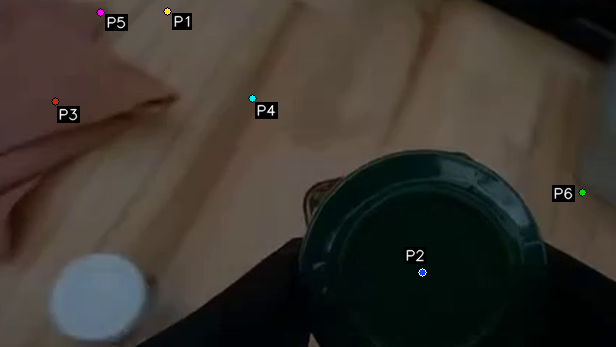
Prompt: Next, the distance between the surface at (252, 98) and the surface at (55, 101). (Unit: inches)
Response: Approximately 6.0 inches.

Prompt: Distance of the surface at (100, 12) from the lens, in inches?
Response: About 17.8 inches from the camera.

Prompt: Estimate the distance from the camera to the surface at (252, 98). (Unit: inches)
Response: It's about 17.4 inches away.

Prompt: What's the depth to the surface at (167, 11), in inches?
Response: Around 18.5 inches.

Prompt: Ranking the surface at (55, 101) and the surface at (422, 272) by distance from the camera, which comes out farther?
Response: Looks like the surface at (55, 101).

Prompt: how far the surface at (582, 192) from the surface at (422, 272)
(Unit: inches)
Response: Approximately 17.6 inches.

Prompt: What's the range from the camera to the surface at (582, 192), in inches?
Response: About 17.7 inches from the camera.

